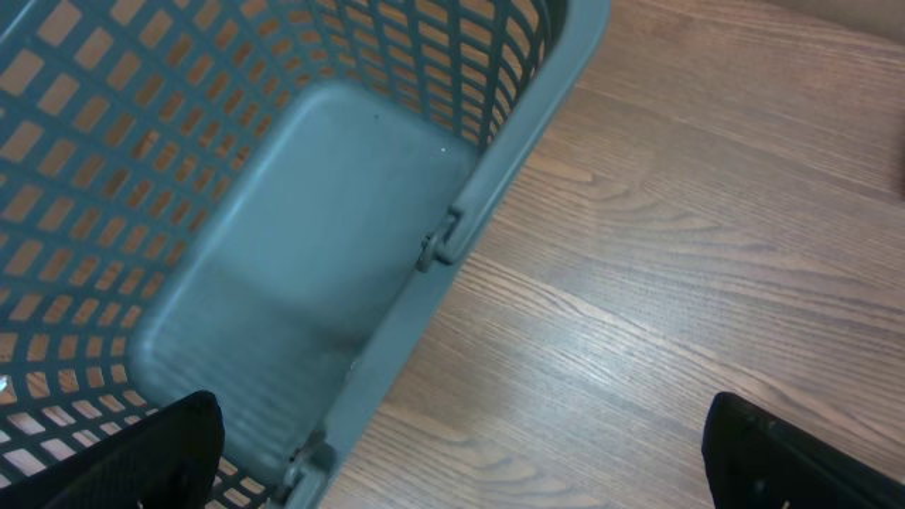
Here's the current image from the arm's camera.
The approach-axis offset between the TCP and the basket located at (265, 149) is forty centimetres.
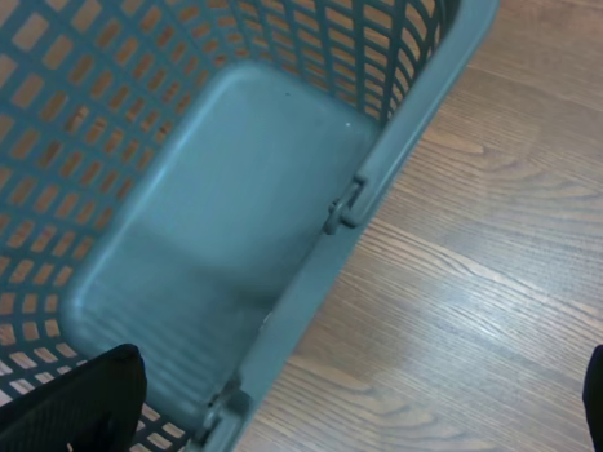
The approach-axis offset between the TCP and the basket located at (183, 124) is forty centimetres.
